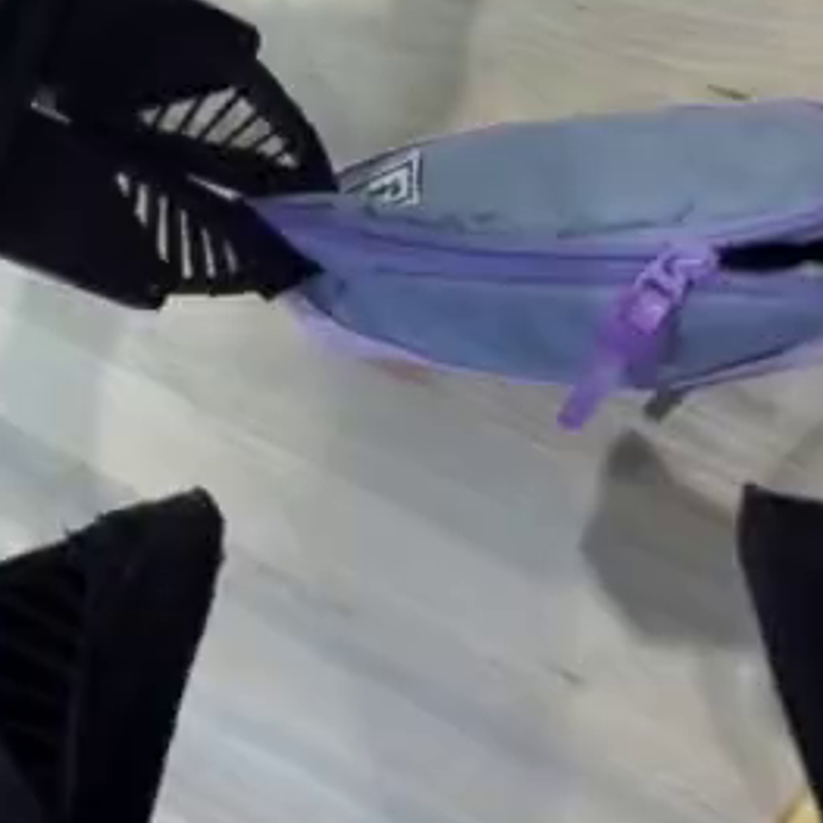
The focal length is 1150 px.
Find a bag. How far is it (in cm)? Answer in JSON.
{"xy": [661, 248], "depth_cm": 30.3}
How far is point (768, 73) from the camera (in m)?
0.383
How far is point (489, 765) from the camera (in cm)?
43.0
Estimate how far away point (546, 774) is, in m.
0.423
